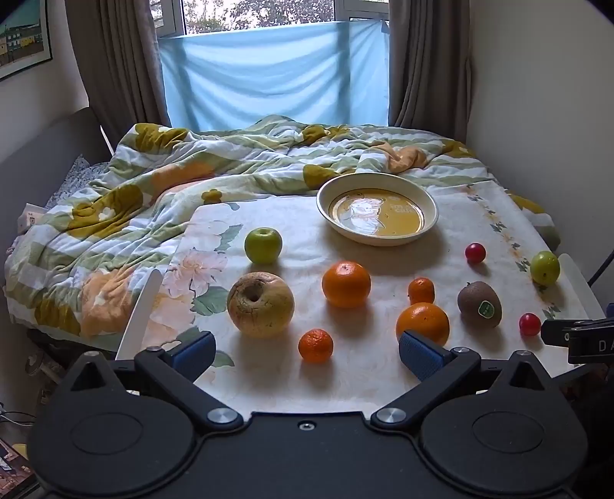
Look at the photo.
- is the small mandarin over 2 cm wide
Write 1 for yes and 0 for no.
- 1
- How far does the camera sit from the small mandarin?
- 27.6 cm
